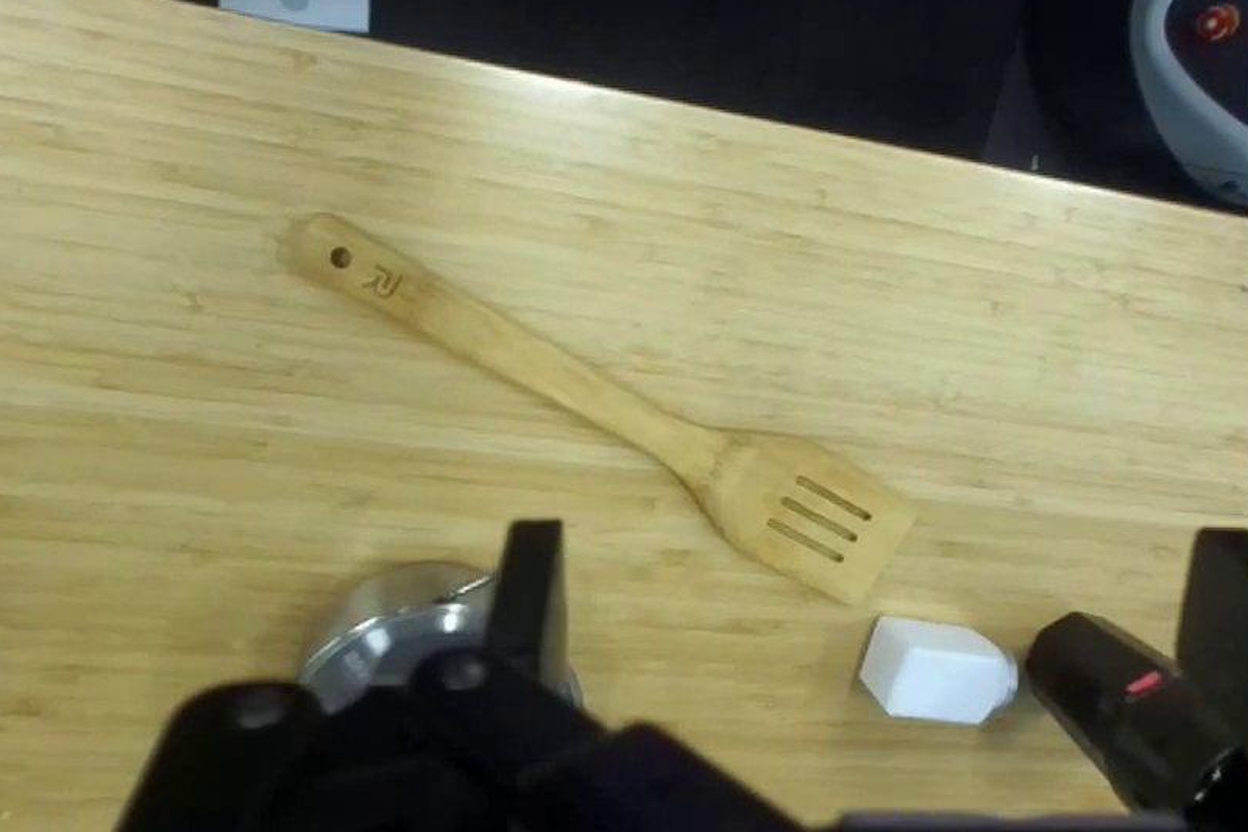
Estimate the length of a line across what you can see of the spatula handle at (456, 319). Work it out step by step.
True size ≈ 19.4 cm
Endpoints: (294, 231), (713, 460)
Apparent size = √((713 - 294)² + (460 - 231)²) = 477 px
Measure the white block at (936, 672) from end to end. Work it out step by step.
True size ≈ 7.4 cm
Endpoints: (863, 661), (1016, 685)
Apparent size = √((1016 - 863)² + (685 - 661)²) = 155 px
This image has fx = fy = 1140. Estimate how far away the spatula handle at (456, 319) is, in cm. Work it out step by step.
Distance from the camera = focal length × true size / apparent size = 1140 × 19.4 / 477 = 46.4 cm
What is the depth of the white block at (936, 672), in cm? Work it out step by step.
Distance from the camera = focal length × true size / apparent size = 1140 × 7.4 / 155 = 54.4 cm
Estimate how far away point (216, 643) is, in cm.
47.1
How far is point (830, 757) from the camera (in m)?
0.576
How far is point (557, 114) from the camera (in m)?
0.437
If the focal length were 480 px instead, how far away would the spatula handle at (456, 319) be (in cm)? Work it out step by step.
Distance from the camera = focal length × true size / apparent size = 480 × 19.4 / 477 = 19.5 cm
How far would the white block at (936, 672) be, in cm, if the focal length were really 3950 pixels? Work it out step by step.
Distance from the camera = focal length × true size / apparent size = 3950 × 7.4 / 155 = 188.6 cm
